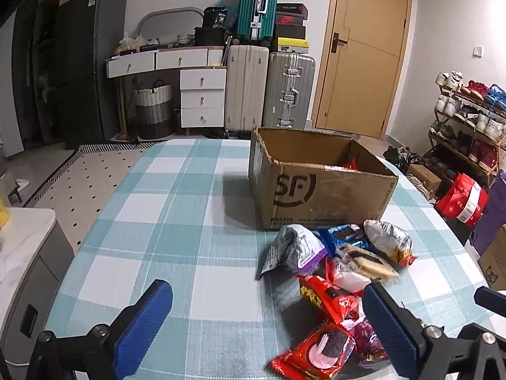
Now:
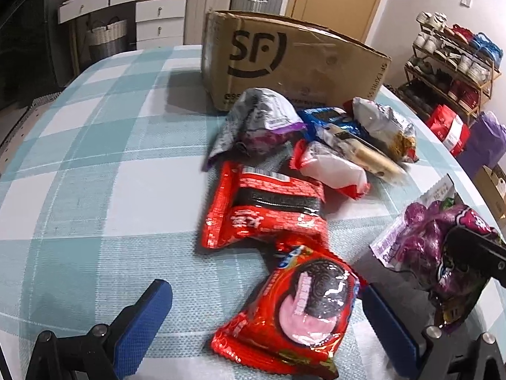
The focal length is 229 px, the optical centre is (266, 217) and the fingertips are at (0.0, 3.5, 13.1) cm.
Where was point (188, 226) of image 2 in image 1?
[248, 318]
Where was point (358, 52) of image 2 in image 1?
[370, 179]
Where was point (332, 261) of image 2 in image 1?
[341, 330]
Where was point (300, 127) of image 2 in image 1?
[322, 255]
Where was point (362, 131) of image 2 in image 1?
[370, 244]
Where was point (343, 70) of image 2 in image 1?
[358, 194]
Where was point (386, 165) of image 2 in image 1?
[383, 272]
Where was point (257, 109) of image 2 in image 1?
[293, 248]
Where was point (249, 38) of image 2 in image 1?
[289, 179]
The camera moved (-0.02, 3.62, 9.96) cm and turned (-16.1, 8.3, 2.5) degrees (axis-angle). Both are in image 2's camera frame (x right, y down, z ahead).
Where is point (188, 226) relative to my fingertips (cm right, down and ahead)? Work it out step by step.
Match in image 1: (248, 318)
Lens distortion: too large to triangulate
Depth ≈ 14.4 cm
Right of the camera ≈ -5.1 cm
Down from the camera ≈ 0.6 cm
Offset = (right, down, depth) - fingertips = (-5.1, 0.6, 14.4) - (0.0, 3.5, 13.1) = (-5.1, -2.9, 1.3) cm
Would closing now pinch that exact spot? no
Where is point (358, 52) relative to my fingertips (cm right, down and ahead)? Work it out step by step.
Match in image 1: (370, 179)
Lens distortion: too large to triangulate
Depth ≈ 18.4 cm
Right of the camera ≈ 9.8 cm
Down from the camera ≈ -17.7 cm
Offset = (right, down, depth) - fingertips = (9.8, -17.7, 18.4) - (0.0, 3.5, 13.1) = (9.8, -21.2, 5.3) cm
Would closing now pinch that exact spot? no
